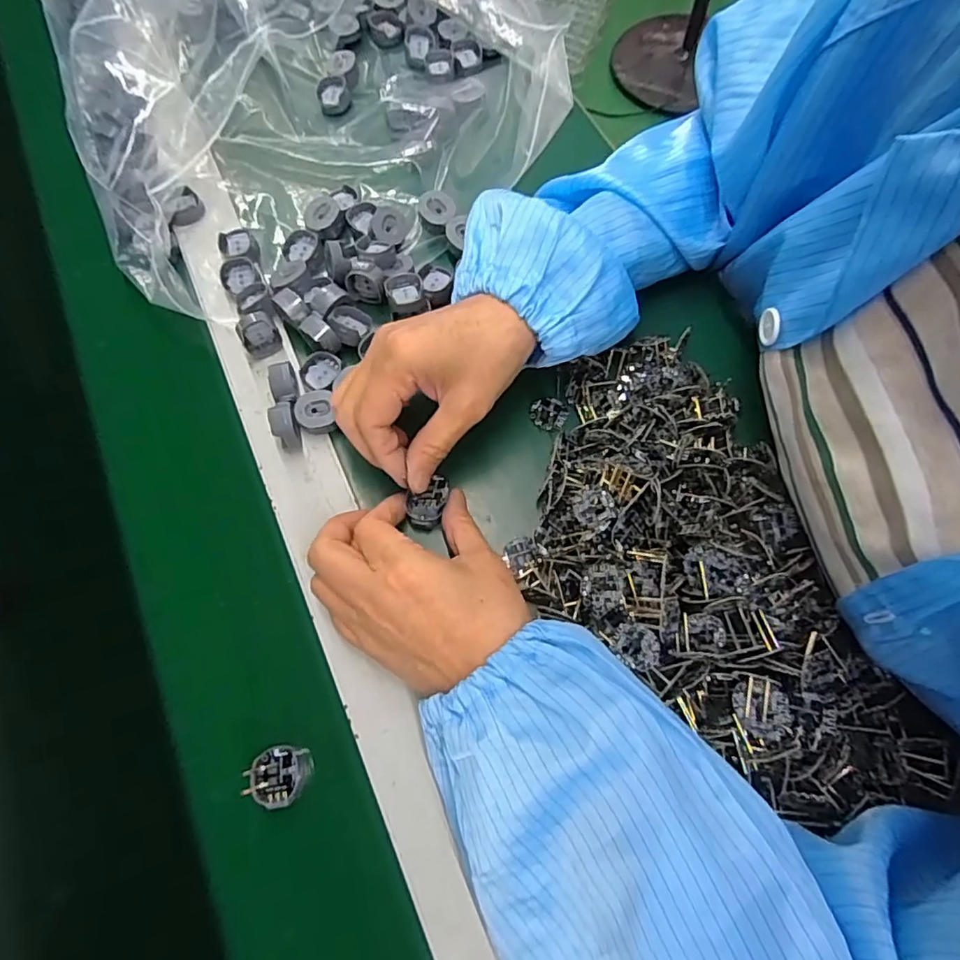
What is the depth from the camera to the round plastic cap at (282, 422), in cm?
35.4
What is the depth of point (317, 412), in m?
0.351
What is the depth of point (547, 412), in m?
0.364
